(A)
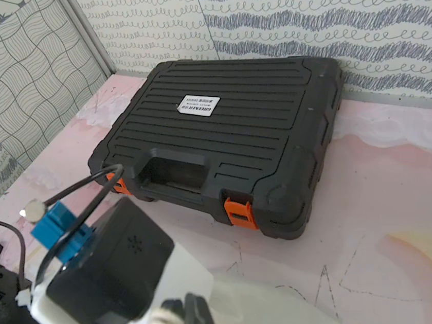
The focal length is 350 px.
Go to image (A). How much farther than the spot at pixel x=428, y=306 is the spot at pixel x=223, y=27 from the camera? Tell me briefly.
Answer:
0.254 m.
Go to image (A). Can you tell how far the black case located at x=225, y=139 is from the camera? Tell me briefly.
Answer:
Approximately 0.509 m.
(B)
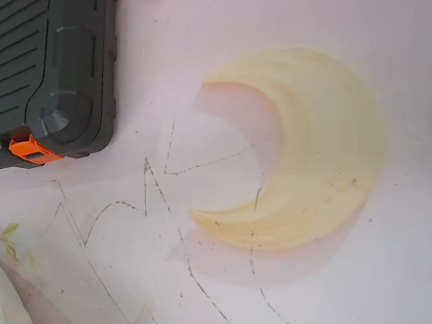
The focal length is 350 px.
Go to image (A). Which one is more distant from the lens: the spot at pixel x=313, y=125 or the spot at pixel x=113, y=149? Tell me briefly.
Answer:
Probably the spot at pixel x=113, y=149.
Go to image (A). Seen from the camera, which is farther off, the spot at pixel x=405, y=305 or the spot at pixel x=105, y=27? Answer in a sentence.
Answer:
The spot at pixel x=105, y=27 is deeper.
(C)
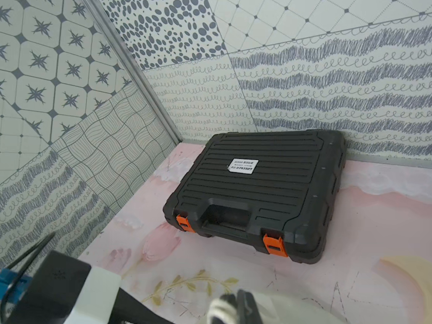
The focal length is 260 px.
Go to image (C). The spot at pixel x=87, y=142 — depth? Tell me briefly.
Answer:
Roughly 0.805 m from the viewpoint.
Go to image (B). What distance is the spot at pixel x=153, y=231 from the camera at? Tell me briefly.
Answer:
0.302 m from the camera.
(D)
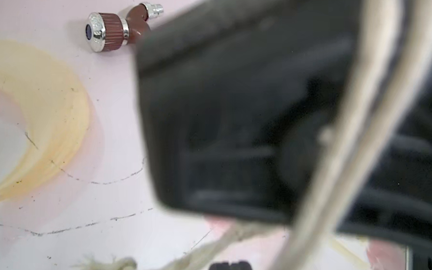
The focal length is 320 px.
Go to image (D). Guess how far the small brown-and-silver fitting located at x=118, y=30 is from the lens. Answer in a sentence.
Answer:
Its depth is about 0.341 m.
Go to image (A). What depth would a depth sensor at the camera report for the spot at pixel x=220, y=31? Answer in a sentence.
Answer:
The camera is 0.654 m from the spot at pixel x=220, y=31.
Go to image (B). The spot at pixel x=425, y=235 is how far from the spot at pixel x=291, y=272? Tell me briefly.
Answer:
About 0.076 m.
